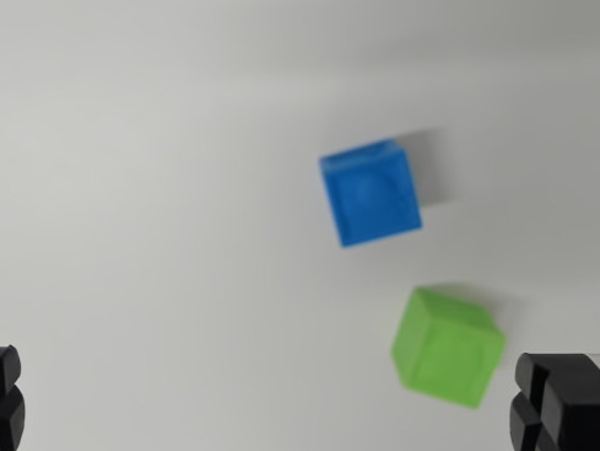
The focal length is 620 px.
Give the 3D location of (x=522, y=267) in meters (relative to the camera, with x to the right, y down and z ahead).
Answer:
(0.163, 0.030, 0.466)

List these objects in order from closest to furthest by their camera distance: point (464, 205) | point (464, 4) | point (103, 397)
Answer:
point (464, 4) < point (464, 205) < point (103, 397)

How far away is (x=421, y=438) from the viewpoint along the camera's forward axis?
0.501m

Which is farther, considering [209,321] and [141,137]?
[209,321]

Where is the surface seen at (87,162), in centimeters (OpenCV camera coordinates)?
(-15.3, -4.5, 44.4)

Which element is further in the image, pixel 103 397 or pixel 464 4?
pixel 103 397

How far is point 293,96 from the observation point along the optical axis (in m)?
0.434

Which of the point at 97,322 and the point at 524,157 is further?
the point at 97,322

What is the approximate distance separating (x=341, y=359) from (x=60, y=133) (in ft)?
0.878

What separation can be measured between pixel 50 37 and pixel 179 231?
16.2cm

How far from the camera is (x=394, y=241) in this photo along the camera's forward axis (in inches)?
18.13

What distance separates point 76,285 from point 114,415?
110 mm

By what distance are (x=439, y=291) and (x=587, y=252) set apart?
0.109 m

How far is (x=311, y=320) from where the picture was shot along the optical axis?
1.560 feet

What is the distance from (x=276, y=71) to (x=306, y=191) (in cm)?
8.7

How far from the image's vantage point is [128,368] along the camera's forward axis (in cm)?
48.4

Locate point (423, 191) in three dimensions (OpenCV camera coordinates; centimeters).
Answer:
(8.9, -2.5, 45.1)

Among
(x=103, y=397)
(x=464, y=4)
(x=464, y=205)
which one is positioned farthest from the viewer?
(x=103, y=397)

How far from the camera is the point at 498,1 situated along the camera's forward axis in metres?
0.419

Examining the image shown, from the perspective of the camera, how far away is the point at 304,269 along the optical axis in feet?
1.528

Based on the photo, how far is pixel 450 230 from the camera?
0.459 meters

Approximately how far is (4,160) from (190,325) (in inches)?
7.15

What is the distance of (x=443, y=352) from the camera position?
1.404 ft
